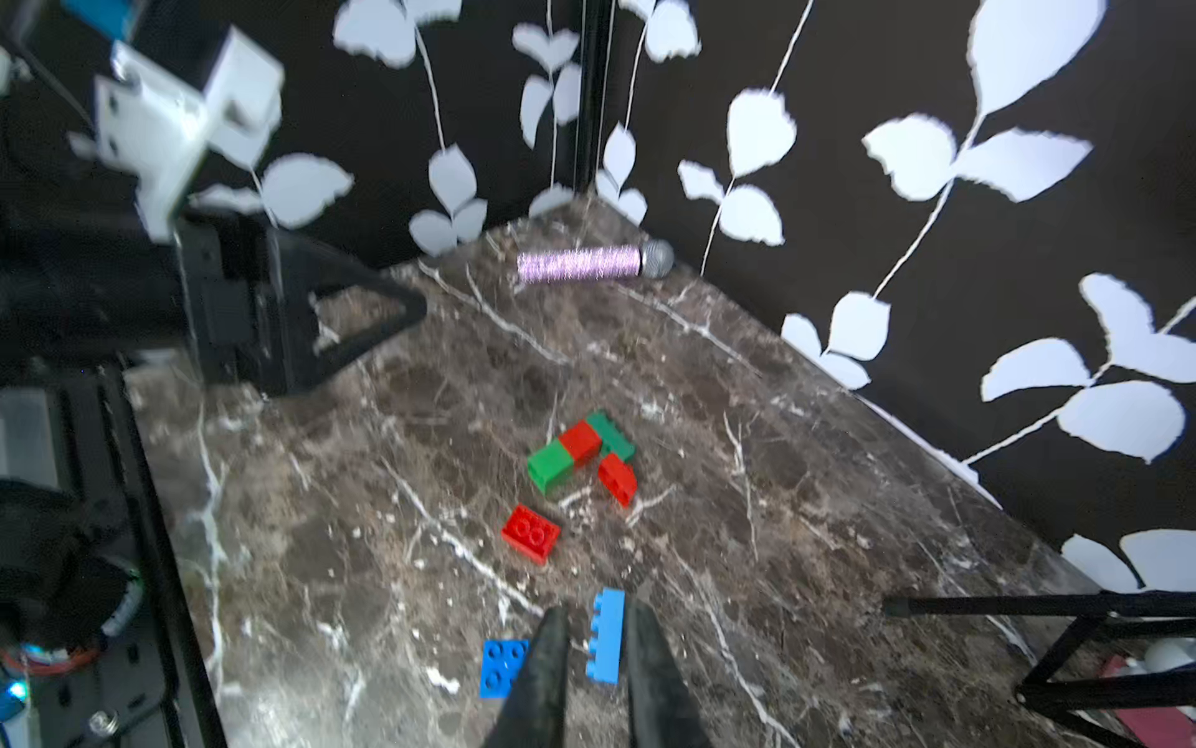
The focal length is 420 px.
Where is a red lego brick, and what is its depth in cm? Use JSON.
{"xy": [529, 531], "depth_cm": 40.2}
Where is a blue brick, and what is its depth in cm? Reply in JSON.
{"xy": [608, 603], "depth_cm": 36.2}
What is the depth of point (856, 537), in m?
0.454
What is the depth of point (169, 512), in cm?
39.7
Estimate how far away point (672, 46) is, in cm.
58.4
